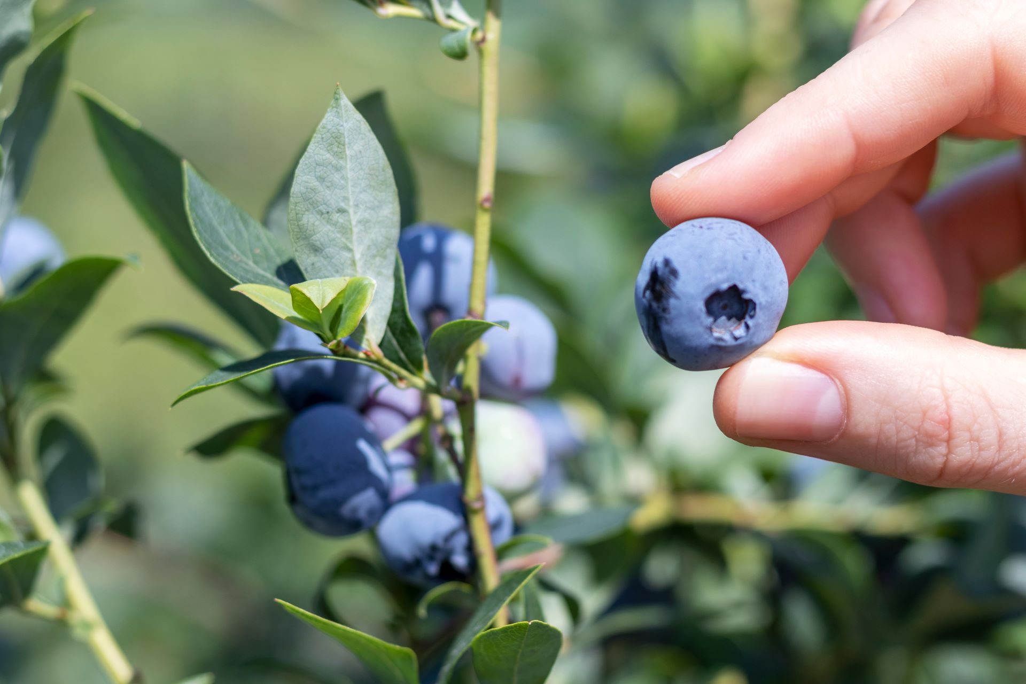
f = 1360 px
> Is the blueberry at pixel column 710, row 293 nearer to the point the photo was taken from than the cluster of blueberries at pixel column 382, row 408? Write 1 for yes and 0 for no.
1
> How far is point column 809, row 347 from me, looking through this camera?
~18.6 cm
> Calculate the distance from the cluster of blueberries at pixel column 382, row 408 to the blueberry at pixel column 710, row 293.
~5.3 cm
> How far apart, point to point, are point column 905, row 371 and point column 351, row 287?
~7.7 cm
> distance the green leaf at pixel column 166, row 208 and point column 932, row 450
~11.0 cm
> distance from camera to the green leaf at pixel column 166, row 208?
~18.7 cm
> Compared with point column 905, row 371, is point column 351, row 287 closer to the camera? Write 1 for yes and 0 for no.
1
> How far is point column 932, row 450 from me, looking through this camera?
~18.8 cm
